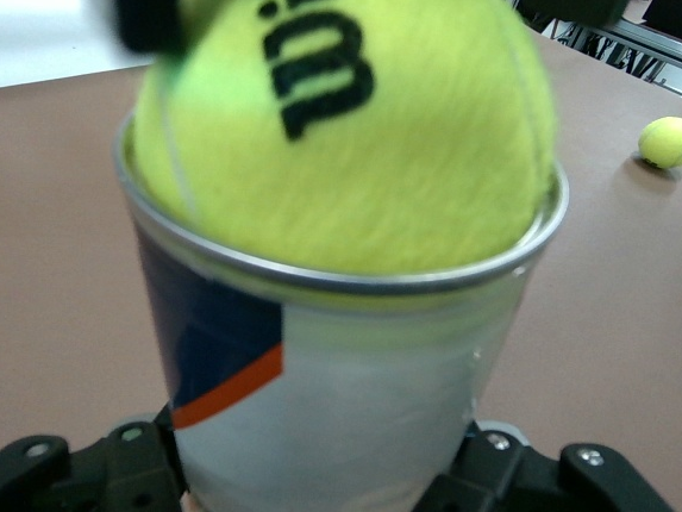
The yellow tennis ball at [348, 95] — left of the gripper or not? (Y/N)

N

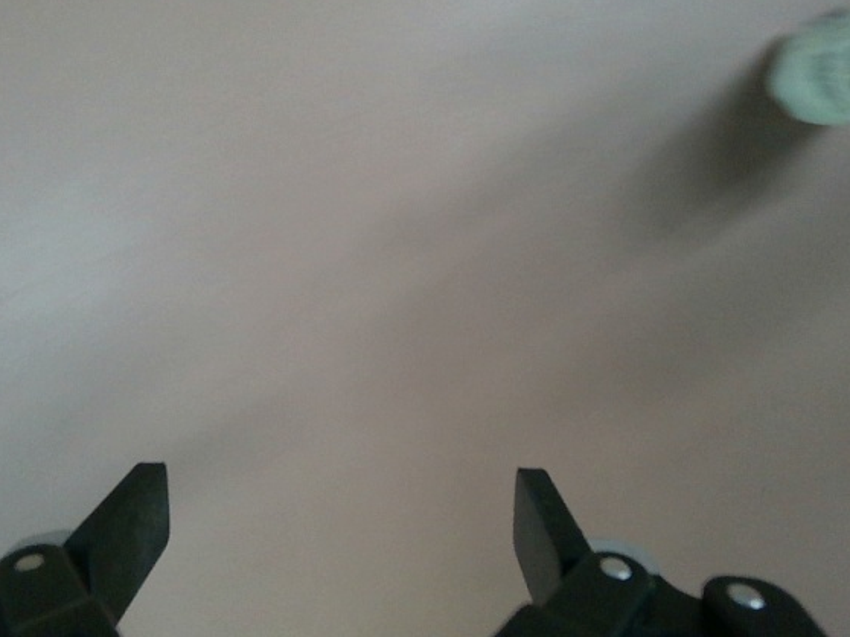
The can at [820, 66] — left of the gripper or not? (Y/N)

N

